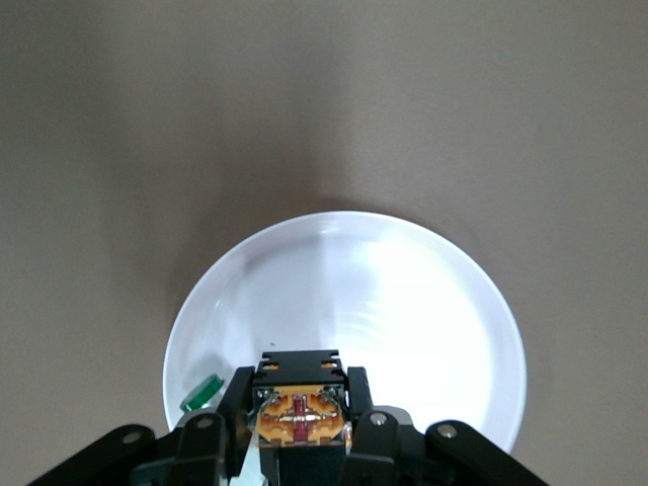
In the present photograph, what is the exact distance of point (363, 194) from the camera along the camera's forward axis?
8.04 inches

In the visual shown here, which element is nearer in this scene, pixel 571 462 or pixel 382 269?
pixel 382 269

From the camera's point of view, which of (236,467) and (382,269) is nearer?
(236,467)

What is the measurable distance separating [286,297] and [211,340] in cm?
4.6

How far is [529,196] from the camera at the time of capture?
0.676 feet

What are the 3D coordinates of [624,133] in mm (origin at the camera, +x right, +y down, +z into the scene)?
(155, -58, 202)

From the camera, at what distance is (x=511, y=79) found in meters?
0.20

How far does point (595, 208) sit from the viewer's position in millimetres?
207

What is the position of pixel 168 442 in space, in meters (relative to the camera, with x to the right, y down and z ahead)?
(-0.046, 0.058, 0.113)

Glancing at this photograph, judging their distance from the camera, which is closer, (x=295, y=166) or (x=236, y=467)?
(x=236, y=467)

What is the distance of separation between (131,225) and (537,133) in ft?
0.71

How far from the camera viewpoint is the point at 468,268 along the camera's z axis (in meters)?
0.20

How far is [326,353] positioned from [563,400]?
0.15 meters

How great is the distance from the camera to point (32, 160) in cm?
19.9

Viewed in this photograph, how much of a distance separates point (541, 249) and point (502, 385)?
7.6 cm

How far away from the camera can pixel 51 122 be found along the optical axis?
0.20 m

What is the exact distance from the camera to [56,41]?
0.19 metres
